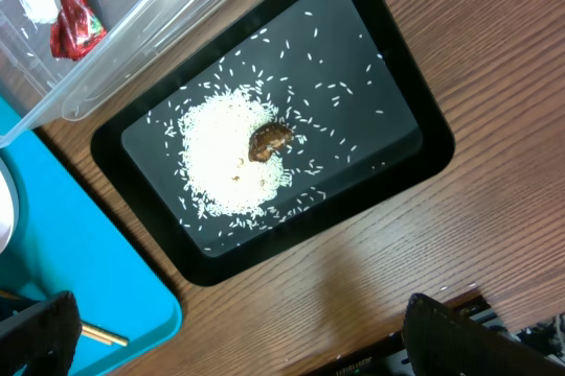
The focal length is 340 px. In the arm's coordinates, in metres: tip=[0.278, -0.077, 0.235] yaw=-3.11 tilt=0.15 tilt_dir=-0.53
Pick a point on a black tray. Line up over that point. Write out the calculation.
Black tray: at (387, 120)
Going straight down, the gripper lands at: (273, 142)
Error right in the image ≈ 0.100 m
Error up in the image ≈ 0.019 m
Image right, in the arm's axes = (cos(yaw), sin(yaw)) = (cos(-3.11), sin(-3.11)) = (-1.000, -0.032)
Image up, in the arm's axes = (-sin(yaw), cos(yaw)) = (0.032, -1.000)
Move = error right · image right + error up · image up = 0.100 · (-1.000, -0.032) + 0.019 · (0.032, -1.000) = (-0.099, -0.022) m
Goal = tip + move = (0.278, -0.077) + (-0.099, -0.022) = (0.179, -0.099) m
Length of the move = √((-0.099)² + (-0.022)²) = 0.101 m
Lined up before the move (within 0.02 m)? 0.101 ≥ 0.02, so no
